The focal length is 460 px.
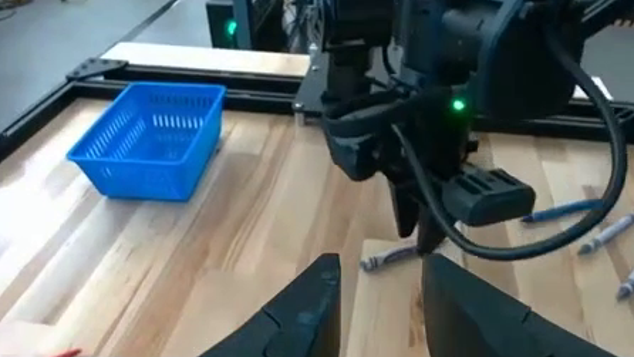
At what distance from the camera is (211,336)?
343 millimetres

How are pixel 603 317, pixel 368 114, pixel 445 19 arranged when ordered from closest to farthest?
pixel 445 19
pixel 368 114
pixel 603 317

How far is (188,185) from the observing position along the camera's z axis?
458mm

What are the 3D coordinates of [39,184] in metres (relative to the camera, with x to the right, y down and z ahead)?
(-0.288, 0.006, 0.493)

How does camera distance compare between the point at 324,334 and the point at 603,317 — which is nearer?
the point at 324,334

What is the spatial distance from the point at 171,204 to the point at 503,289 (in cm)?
32.0

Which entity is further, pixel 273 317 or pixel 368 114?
pixel 368 114

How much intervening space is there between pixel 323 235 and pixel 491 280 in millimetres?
152

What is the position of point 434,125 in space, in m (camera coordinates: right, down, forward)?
(0.080, -0.036, 0.312)

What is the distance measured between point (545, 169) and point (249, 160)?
0.329 metres

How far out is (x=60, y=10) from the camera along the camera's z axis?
11.295 ft

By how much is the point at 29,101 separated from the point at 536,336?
2.818m

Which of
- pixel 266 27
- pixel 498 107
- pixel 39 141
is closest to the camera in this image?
pixel 498 107

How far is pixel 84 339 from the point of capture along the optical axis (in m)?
0.345

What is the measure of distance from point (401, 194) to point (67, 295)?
0.285m

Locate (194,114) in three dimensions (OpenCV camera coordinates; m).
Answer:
(-0.144, -0.075, 0.554)

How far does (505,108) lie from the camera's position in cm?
23.9

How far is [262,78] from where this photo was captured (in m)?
0.636

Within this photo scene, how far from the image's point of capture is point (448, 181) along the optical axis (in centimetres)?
30.7

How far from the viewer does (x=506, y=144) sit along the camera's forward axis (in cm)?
53.5

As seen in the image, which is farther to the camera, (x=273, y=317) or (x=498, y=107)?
(x=498, y=107)

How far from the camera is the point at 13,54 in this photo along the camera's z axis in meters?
2.872

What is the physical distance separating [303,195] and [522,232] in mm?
215
